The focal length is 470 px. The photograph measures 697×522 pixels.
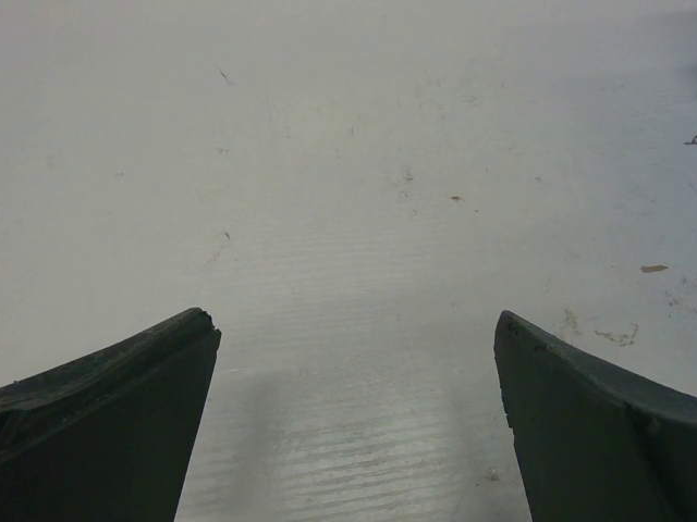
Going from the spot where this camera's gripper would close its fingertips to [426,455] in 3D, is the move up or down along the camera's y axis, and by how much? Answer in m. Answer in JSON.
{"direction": "down", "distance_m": 0.056}

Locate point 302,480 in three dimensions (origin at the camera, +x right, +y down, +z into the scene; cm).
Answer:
(-1.7, 8.2, 17.6)

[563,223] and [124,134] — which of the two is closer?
[563,223]

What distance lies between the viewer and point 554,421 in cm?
10.2

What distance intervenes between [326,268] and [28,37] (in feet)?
0.866

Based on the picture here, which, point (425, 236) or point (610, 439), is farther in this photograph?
point (425, 236)

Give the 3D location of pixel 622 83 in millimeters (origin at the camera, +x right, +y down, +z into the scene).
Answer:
(165, -107, 277)

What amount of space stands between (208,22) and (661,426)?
34.1 centimetres

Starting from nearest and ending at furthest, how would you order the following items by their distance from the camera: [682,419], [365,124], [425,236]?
[682,419], [425,236], [365,124]

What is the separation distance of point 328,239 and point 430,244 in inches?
1.94

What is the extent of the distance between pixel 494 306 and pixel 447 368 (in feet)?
0.121

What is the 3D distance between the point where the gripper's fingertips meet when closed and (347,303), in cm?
6.2

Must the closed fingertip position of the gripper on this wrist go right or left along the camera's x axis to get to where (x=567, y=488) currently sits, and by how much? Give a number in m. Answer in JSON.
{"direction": "right", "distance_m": 0.045}

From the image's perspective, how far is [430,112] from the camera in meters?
0.269

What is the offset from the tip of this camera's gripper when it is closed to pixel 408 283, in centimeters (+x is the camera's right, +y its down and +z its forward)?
(2.7, -0.9, 6.6)

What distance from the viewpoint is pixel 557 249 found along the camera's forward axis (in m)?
0.221

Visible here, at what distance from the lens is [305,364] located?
198 mm

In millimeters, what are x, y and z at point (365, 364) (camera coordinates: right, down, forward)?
(7, 44, 197)

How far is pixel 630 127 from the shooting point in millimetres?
258

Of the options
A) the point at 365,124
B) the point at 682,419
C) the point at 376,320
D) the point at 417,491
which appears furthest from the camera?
the point at 365,124

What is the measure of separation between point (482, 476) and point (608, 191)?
0.516 feet

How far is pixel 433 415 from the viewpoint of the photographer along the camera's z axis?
0.185 m

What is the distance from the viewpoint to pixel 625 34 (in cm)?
30.0

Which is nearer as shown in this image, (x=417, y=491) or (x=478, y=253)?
(x=417, y=491)

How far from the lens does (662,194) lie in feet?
0.772

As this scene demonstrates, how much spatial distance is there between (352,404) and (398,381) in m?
0.021

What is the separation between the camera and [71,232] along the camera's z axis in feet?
0.773
